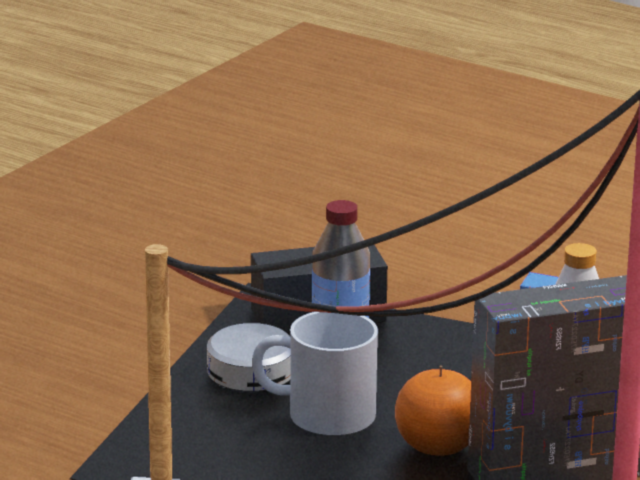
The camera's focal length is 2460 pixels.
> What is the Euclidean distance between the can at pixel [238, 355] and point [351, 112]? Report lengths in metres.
0.7 m
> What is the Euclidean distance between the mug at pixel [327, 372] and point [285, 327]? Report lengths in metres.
0.2 m
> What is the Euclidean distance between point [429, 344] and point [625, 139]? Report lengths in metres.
0.5 m
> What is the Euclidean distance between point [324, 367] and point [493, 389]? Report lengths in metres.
0.2 m
